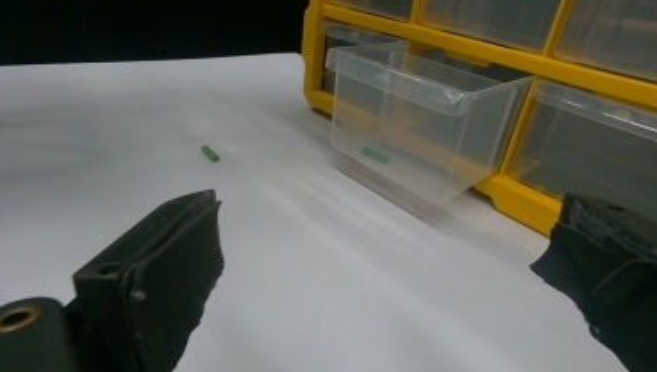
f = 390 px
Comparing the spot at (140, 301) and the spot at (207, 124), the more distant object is the spot at (207, 124).
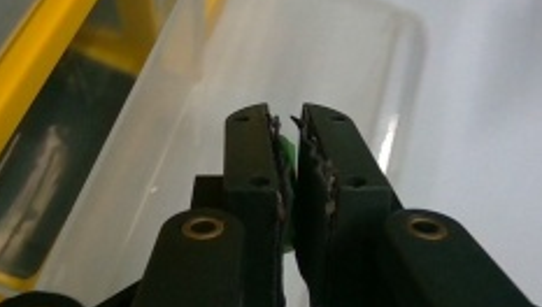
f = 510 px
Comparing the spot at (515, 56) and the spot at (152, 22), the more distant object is the spot at (515, 56).
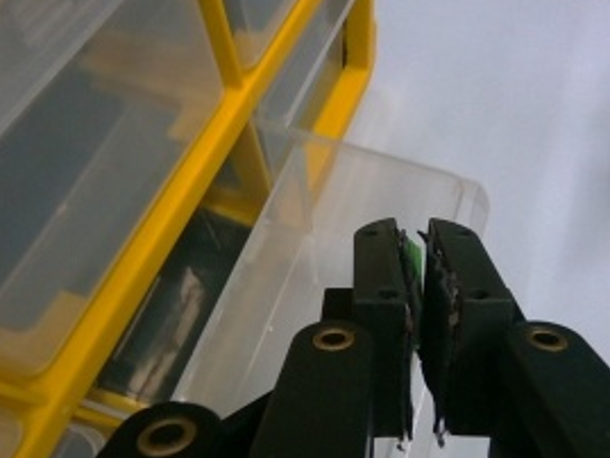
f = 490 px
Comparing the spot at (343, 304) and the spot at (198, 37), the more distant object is the spot at (198, 37).
